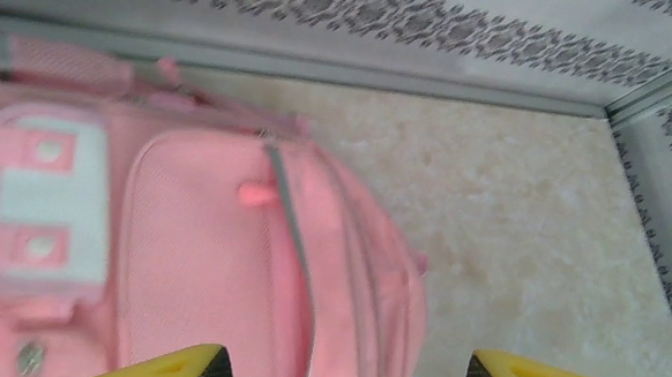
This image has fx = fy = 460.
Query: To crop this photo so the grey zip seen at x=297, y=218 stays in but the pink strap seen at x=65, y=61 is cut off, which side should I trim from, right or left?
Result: Left
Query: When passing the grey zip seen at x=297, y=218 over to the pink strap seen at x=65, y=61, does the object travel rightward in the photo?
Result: No
